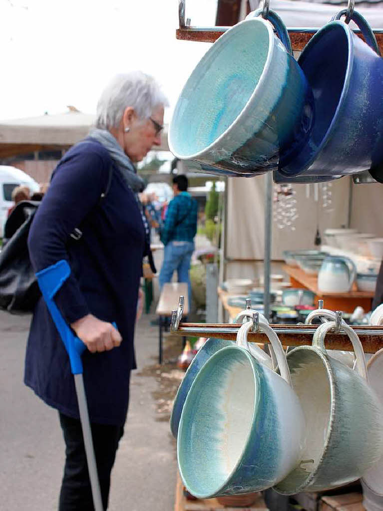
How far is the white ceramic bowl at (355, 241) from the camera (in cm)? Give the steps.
Edge pixels: (337, 236), (373, 239)
Actual size ≈ 23.5 cm
Apparent size = sqrt((373 - 337)^2 + (239 - 236)^2) = 36 px
Focal length ≈ 530 px
Depth = focal length * actual size / apparent size = 530 * 23.5 / 36 = 346.0 cm
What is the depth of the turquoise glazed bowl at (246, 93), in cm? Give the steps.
Edge pixels: (255, 12), (255, 175)
Actual size ≈ 19.1 cm
Apparent size = 175 - 12 = 163 px
Depth = focal length * actual size / apparent size = 530 * 19.1 / 163 = 62.1 cm
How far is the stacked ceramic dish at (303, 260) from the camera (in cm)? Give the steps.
Edge pixels: (284, 252), (321, 264)
Actual size ≈ 27.0 cm
Apparent size = sqrt((321 - 284)^2 + (264 - 252)^2) = 39 px
Depth = focal length * actual size / apparent size = 530 * 27.0 / 39 = 366.9 cm
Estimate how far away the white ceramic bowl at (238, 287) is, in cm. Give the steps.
Edge pixels: (223, 286), (253, 285)
Actual size ≈ 22.8 cm
Apparent size = sqrt((253 - 223)^2 + (286 - 285)^2) = 30 px
Depth = focal length * actual size / apparent size = 530 * 22.8 / 30 = 402.8 cm
